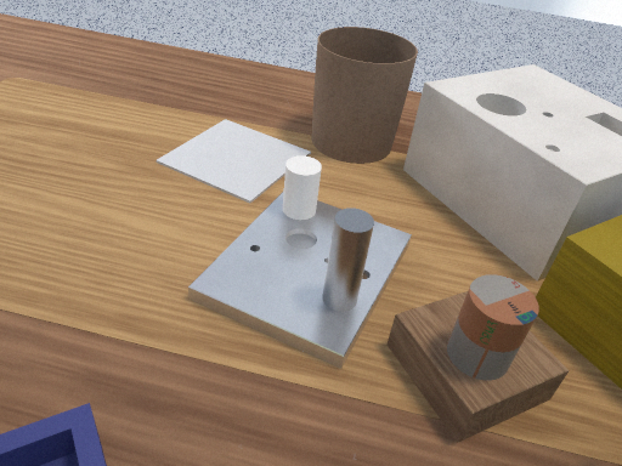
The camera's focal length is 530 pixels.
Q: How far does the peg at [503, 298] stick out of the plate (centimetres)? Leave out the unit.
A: 3.8
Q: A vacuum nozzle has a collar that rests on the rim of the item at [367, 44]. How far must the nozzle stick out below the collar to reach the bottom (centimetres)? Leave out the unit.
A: 7.6
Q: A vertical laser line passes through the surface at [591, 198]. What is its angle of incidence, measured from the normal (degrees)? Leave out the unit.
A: 90
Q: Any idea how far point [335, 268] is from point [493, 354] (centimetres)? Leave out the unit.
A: 8.4
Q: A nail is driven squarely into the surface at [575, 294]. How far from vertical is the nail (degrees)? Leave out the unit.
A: 90
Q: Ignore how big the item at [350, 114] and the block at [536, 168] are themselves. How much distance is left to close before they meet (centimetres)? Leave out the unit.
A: 1.7
